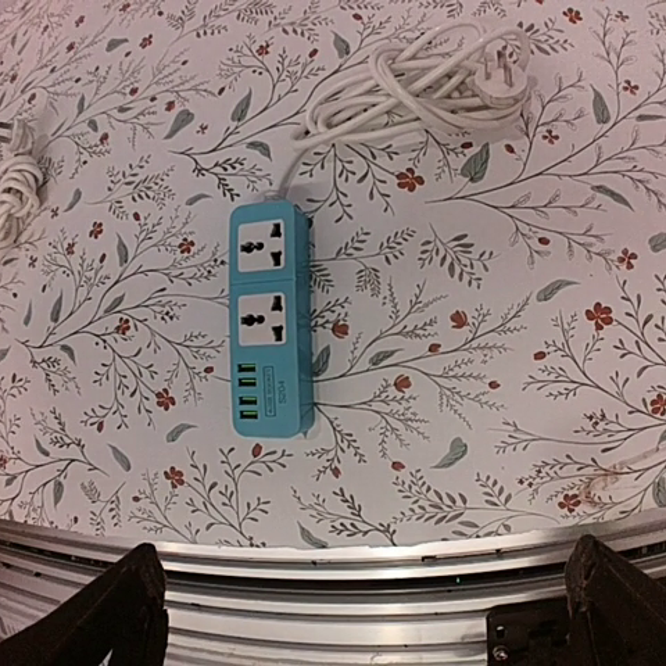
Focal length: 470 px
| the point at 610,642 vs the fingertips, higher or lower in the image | Lower |
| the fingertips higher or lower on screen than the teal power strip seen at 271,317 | Lower |
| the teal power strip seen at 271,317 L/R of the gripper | Left |
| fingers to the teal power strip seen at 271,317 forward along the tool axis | 9 inches |
